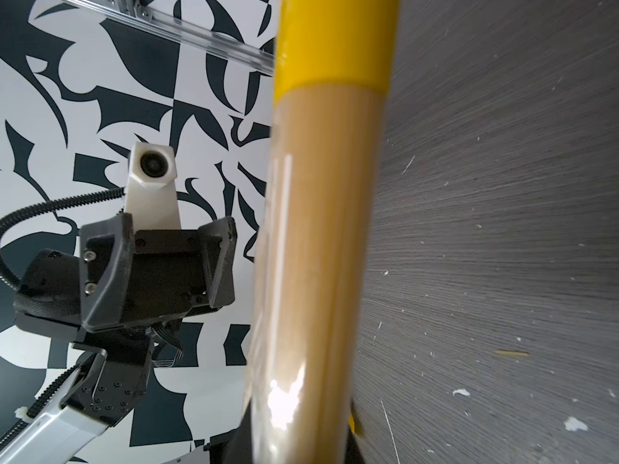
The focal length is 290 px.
Query: In terms of distance from the camera, does point [97, 411] exceed point [137, 66]? True or false?
Result: false
Query: Does point [268, 226] appear closer to the camera than point [440, 386] in this picture? True or false?
Result: true
Query: What is the Euclidean distance between point [600, 187] and point [57, 401]? No need to be exact.
Result: approx. 47 centimetres
Query: Say the depth of point [96, 381]. No need to be exact.
Result: approx. 27 centimetres
Query: Estimate the distance between the camera and point [600, 187]. No need to be exact.
Result: approx. 18 centimetres
Query: Work out how far point [57, 401] is from the camera's viewpoint. No need to be exact.
Result: approx. 28 centimetres
